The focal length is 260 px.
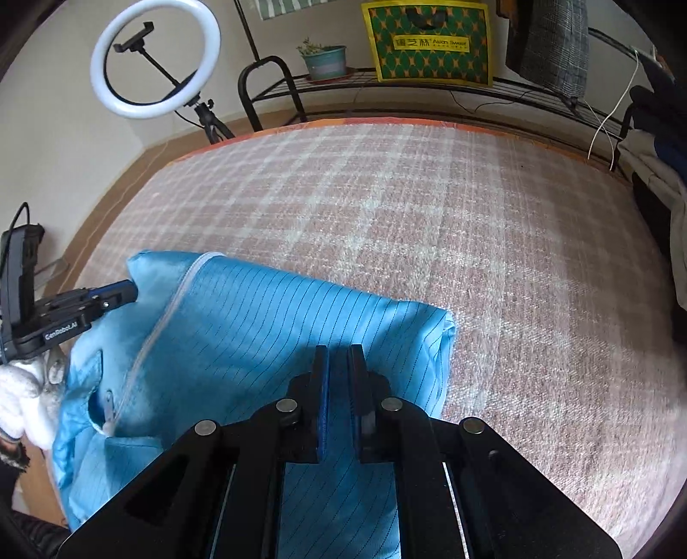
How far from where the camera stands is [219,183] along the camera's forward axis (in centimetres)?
27.1

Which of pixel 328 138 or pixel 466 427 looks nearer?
pixel 466 427

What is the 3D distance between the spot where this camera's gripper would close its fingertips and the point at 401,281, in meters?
0.058

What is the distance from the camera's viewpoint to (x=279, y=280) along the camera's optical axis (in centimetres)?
15.1

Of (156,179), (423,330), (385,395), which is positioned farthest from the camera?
(156,179)

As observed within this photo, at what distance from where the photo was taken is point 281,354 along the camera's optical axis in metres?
0.140

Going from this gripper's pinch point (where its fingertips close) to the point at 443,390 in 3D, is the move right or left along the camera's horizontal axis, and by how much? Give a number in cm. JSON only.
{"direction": "right", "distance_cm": 4.8}

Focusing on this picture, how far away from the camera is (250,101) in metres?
0.725

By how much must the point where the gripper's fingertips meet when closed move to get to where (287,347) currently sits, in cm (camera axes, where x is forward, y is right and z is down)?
(1.1, -2.9, -0.3)

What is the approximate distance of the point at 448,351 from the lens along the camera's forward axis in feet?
0.392

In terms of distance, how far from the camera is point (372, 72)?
0.673 meters

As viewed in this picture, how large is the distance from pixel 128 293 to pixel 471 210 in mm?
294

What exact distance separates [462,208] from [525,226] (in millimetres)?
50

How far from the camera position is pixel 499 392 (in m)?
0.107

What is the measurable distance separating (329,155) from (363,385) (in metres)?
0.220

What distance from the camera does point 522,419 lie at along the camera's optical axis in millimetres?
96

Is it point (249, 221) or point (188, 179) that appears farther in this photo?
point (188, 179)

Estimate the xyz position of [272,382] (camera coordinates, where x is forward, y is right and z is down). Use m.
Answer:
(0.133, -0.036, 0.052)

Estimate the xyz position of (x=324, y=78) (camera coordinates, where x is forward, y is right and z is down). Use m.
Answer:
(0.665, -0.047, -0.675)

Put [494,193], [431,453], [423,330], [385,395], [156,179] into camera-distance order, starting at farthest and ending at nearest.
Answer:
1. [156,179]
2. [494,193]
3. [423,330]
4. [385,395]
5. [431,453]

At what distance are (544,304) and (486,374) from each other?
0.059m

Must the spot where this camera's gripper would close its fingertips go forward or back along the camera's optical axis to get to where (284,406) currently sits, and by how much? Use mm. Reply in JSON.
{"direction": "back", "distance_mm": 54}

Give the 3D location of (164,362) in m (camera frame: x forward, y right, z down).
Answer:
(0.152, -0.124, 0.054)

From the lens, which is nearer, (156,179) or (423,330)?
(423,330)

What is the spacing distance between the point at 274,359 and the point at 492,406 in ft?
0.387

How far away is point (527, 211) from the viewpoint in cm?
15.7

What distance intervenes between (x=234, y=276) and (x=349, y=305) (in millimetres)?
79
